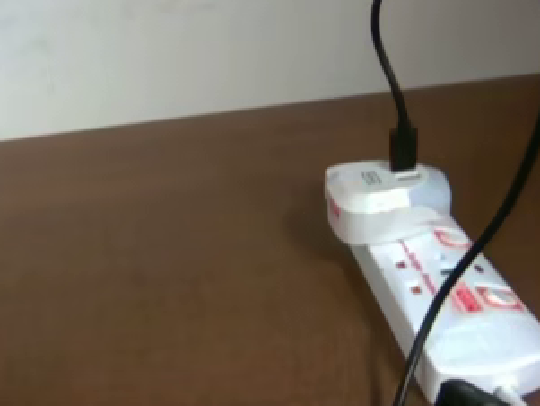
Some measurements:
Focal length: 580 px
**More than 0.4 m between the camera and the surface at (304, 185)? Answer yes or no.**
Yes

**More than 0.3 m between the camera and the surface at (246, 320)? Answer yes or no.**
Yes

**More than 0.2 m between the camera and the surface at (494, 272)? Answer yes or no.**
Yes

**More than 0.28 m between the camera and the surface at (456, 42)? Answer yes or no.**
Yes

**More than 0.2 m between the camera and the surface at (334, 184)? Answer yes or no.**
Yes

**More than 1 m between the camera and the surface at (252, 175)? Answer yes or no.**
No

